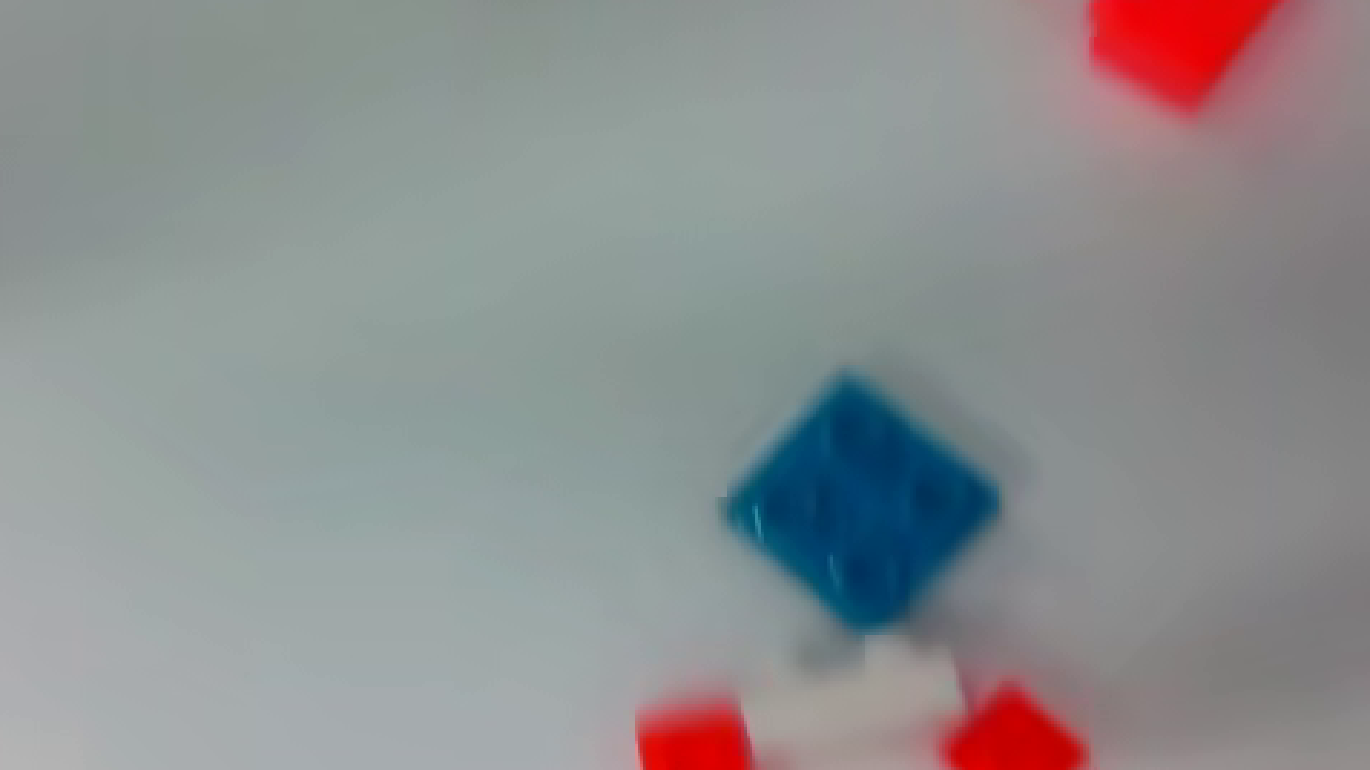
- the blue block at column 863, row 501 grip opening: 3.0 cm
